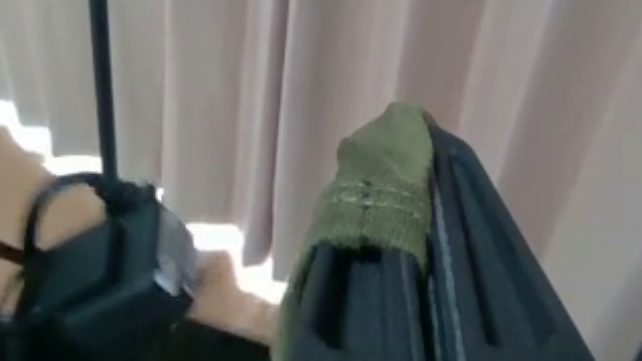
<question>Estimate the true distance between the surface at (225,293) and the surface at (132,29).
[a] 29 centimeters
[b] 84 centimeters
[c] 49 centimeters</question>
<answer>c</answer>
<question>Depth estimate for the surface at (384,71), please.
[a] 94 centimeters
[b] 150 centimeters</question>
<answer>a</answer>
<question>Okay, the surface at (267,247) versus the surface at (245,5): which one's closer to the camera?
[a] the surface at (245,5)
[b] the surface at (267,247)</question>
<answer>a</answer>
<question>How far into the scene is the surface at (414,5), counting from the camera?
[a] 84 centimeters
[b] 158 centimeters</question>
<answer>a</answer>
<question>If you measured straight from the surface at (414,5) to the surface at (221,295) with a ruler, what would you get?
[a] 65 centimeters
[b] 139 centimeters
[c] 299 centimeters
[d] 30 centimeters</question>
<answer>a</answer>
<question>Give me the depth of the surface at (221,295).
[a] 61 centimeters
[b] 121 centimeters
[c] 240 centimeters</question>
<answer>b</answer>
